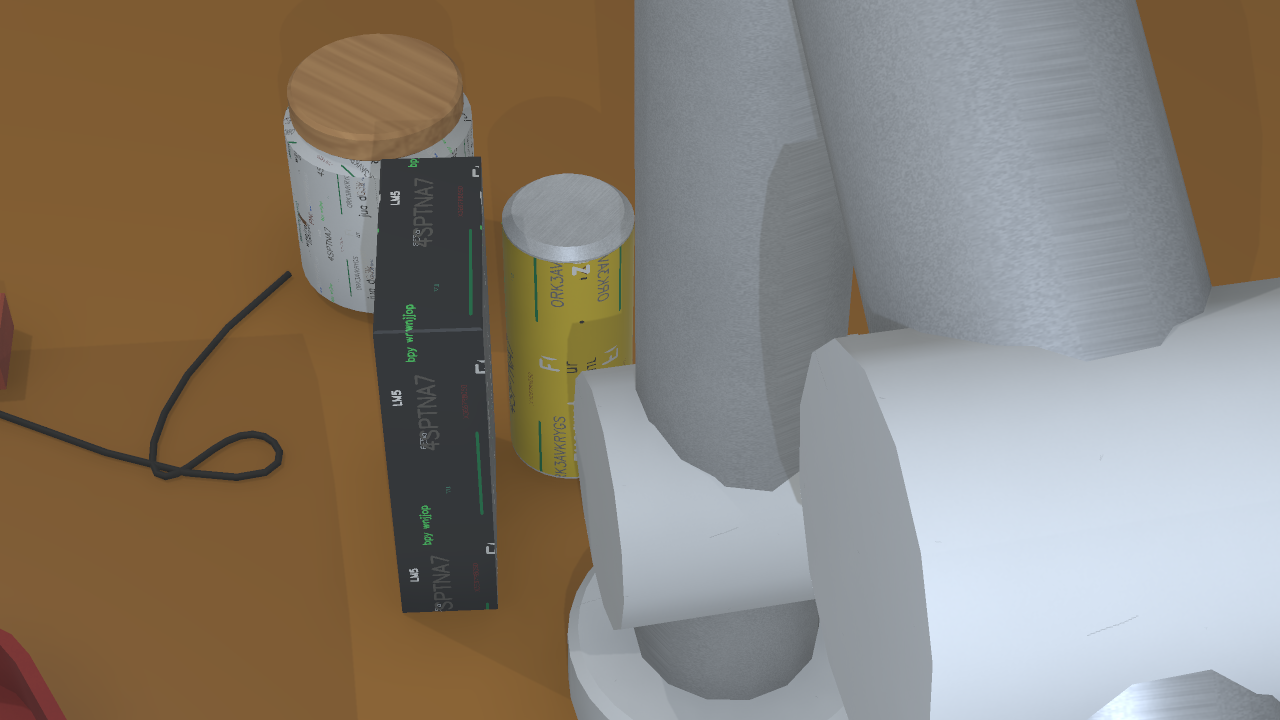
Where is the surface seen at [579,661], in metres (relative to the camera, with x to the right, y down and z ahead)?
(-0.023, 0.115, 0.785)

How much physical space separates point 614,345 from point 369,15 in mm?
375

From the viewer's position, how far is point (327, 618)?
0.840 meters

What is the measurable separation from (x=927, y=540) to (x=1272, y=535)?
0.221 ft

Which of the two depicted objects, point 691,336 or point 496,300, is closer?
point 691,336

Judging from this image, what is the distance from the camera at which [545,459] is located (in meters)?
0.885

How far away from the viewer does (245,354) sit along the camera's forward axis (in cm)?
94.8

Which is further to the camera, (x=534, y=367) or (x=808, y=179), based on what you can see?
(x=534, y=367)

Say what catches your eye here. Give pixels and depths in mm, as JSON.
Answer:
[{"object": "jar", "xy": [348, 140], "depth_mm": 894}, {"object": "can", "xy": [563, 306], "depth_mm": 819}]

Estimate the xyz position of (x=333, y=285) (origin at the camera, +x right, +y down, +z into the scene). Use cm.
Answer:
(-14.3, -3.5, 95.7)

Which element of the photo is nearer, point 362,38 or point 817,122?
point 817,122

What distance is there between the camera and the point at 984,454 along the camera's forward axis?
38.4 centimetres

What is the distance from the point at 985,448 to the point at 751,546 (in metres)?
0.316

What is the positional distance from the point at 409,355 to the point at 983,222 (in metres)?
0.364

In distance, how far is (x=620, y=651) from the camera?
78.6 centimetres

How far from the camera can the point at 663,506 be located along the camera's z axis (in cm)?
68.7

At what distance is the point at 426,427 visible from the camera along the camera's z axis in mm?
766

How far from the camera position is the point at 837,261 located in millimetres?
646
